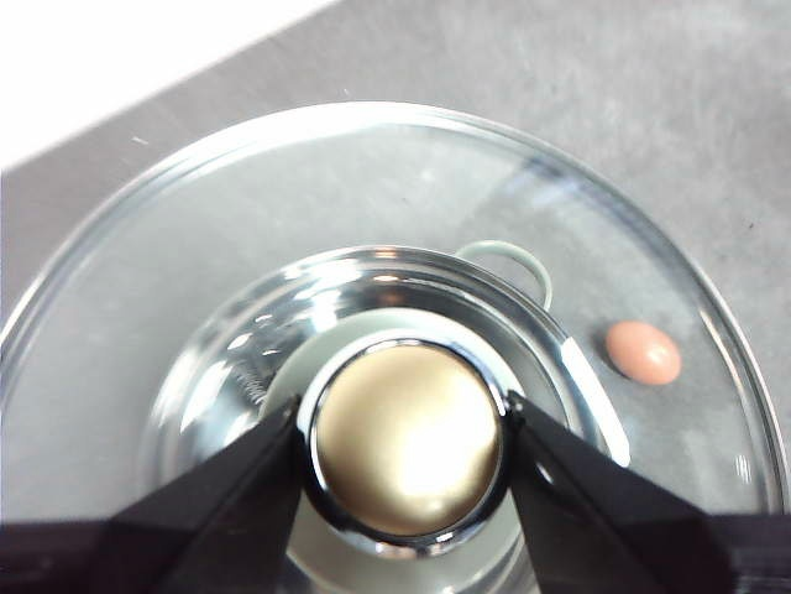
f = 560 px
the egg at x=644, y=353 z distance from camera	43 centimeters
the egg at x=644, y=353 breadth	6 centimeters
